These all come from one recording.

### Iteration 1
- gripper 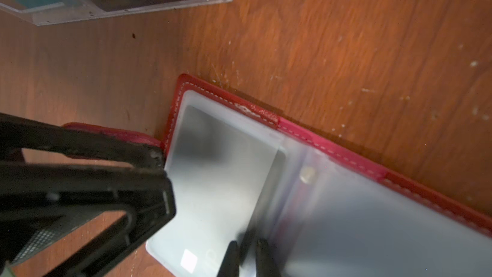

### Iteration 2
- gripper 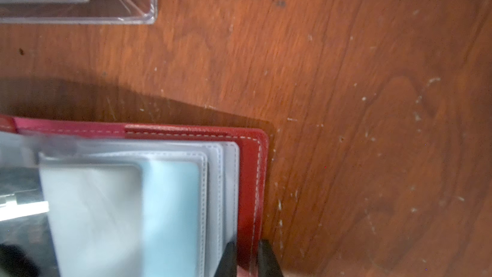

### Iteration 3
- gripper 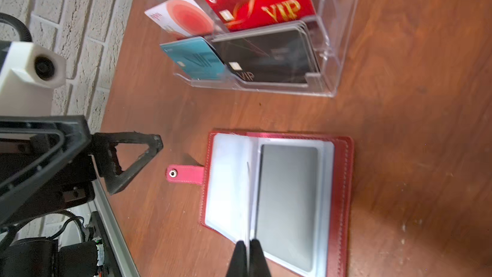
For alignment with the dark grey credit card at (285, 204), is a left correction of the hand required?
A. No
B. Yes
A. No
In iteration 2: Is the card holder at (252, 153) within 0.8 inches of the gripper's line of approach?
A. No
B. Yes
A. No
